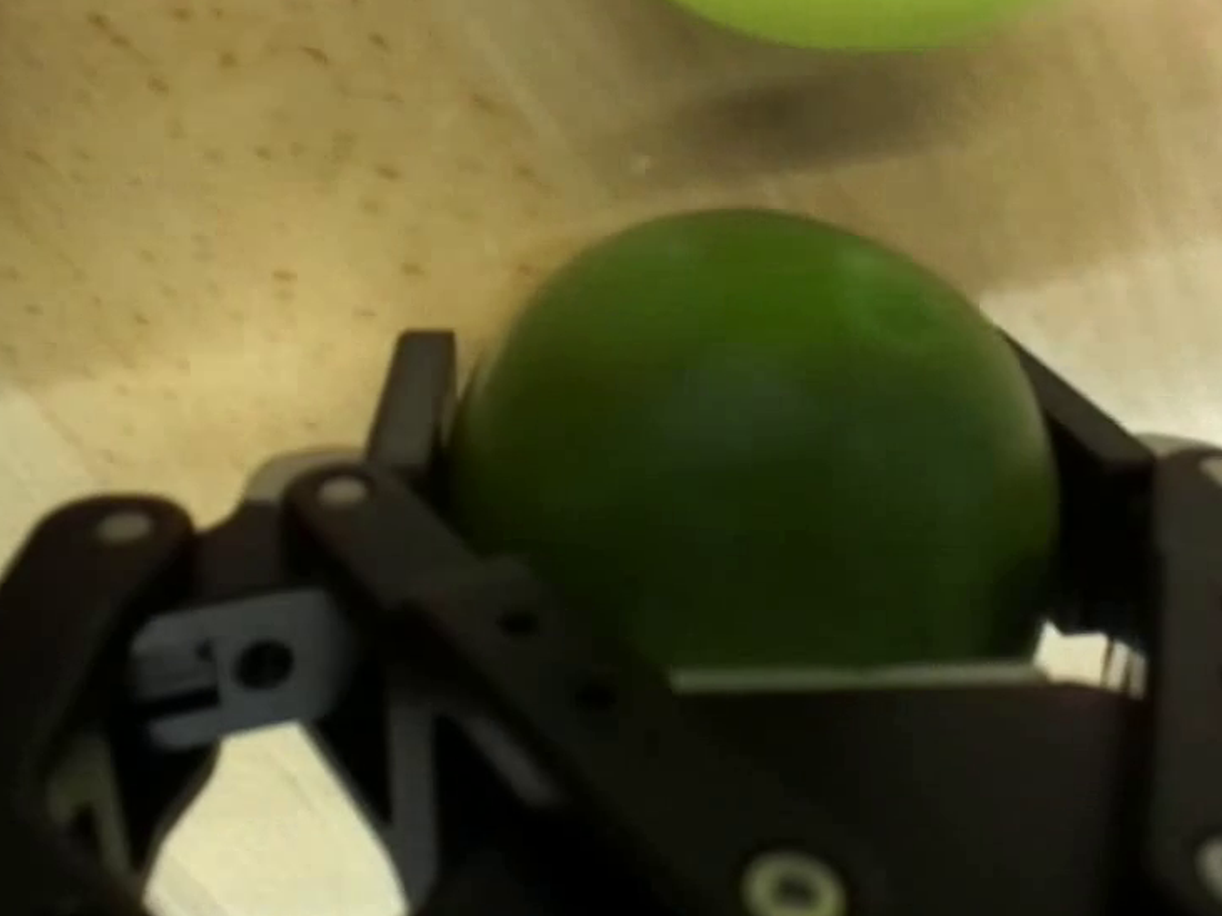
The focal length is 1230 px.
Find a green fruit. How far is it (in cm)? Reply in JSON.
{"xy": [753, 453], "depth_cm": 11.8}
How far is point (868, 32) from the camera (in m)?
0.105
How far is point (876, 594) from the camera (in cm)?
11.7
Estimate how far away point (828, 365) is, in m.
0.121
